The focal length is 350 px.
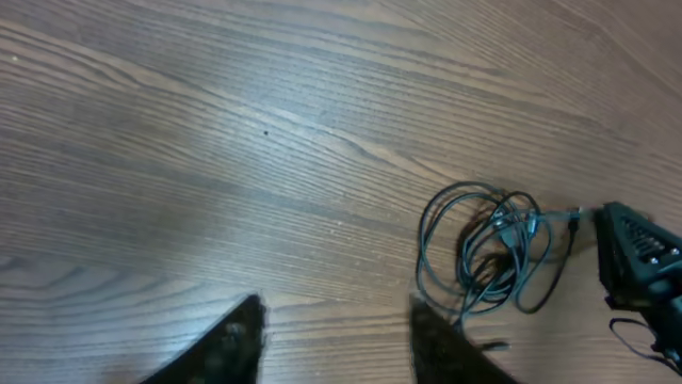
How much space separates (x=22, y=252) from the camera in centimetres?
25.3

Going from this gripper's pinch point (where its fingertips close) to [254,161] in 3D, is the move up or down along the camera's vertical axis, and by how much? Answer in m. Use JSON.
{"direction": "up", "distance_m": 0.061}

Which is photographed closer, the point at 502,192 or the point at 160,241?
the point at 160,241

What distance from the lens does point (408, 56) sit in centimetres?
33.4

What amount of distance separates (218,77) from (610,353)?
681 mm

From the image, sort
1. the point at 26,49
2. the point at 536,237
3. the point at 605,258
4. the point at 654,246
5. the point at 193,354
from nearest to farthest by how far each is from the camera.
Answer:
the point at 193,354 → the point at 26,49 → the point at 654,246 → the point at 605,258 → the point at 536,237

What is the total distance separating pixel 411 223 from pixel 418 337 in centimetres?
28.8

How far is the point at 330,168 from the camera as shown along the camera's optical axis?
12.82 inches

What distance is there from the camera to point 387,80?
331mm

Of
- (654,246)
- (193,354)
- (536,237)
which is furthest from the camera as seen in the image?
(536,237)

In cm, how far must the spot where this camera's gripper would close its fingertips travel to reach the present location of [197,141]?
23.3

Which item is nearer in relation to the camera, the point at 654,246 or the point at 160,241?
the point at 160,241

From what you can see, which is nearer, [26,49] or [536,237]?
[26,49]

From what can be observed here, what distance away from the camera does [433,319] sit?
7.7 cm

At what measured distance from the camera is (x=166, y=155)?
0.904 feet

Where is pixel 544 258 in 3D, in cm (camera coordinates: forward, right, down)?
(44.7, 26.3, 8.6)

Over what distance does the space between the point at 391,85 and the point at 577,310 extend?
431 mm

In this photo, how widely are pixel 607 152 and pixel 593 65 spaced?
11.8 centimetres

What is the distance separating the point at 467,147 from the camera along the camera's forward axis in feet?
1.236

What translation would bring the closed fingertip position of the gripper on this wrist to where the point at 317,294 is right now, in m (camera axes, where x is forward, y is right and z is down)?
(0.248, -0.024, 0.068)

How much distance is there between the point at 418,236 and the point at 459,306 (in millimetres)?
114

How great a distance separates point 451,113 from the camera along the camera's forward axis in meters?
0.362

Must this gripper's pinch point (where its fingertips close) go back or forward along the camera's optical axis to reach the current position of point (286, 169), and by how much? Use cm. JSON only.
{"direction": "forward", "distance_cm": 21.6}

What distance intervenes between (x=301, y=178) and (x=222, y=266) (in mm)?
104

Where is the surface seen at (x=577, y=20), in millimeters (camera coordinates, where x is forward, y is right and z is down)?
(401, 275, -201)

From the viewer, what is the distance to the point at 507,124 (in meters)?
0.391

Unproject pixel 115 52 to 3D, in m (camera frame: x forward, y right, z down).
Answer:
(0.252, -0.167, -0.103)
